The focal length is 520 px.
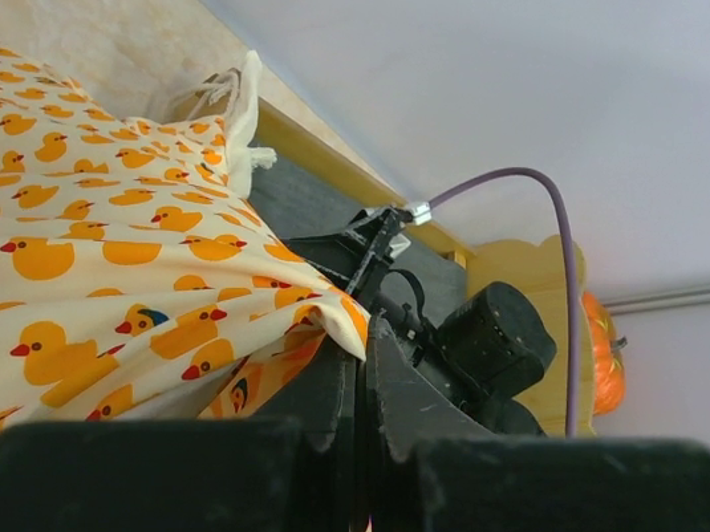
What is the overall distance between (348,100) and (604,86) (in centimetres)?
33.5

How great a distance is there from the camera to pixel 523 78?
2.140 feet

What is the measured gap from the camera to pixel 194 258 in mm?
159

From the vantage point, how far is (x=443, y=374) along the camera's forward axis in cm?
37.6

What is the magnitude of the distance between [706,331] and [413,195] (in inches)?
23.64

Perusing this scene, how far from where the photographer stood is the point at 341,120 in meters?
0.766

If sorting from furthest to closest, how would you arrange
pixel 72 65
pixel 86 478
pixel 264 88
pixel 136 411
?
pixel 264 88
pixel 72 65
pixel 136 411
pixel 86 478

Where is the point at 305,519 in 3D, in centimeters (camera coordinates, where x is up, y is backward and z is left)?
(-2.4, -4.9, 0.5)

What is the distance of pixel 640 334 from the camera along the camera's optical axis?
101.4 centimetres

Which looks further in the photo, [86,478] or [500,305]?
[500,305]

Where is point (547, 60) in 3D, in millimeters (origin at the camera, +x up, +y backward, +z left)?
(250, -624, -234)

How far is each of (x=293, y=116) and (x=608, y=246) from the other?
600mm

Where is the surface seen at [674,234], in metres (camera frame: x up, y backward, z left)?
(0.053, -0.855, -0.535)

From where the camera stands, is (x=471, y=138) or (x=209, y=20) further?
(x=471, y=138)

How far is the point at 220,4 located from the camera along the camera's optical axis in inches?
24.85

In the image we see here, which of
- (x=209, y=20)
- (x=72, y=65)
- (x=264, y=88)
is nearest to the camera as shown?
(x=72, y=65)

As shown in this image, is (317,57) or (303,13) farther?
(317,57)

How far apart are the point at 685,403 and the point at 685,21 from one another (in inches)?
26.16

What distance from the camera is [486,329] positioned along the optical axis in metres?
0.342

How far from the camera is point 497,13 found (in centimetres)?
58.5

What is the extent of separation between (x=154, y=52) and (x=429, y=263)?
447 mm

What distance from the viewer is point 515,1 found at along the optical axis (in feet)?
1.865

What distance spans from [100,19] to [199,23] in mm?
126
